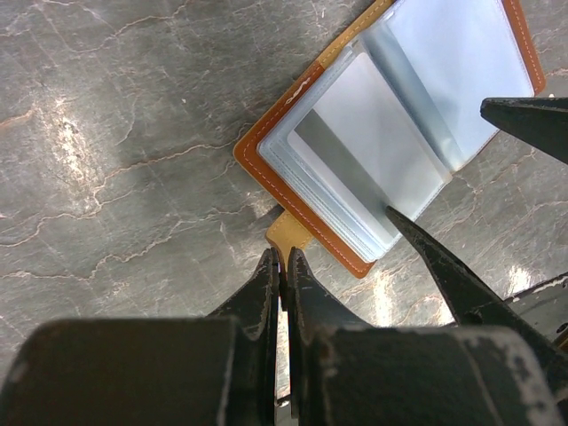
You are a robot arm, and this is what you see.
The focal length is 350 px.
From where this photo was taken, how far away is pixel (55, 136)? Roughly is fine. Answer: 13 cm
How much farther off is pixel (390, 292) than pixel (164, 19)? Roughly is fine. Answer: 9 cm
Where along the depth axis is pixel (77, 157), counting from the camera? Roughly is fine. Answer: 13 cm
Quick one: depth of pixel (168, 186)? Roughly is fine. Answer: 15 cm
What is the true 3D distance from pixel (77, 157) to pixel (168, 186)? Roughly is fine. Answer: 4 cm
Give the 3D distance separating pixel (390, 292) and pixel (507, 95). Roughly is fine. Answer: 13 cm
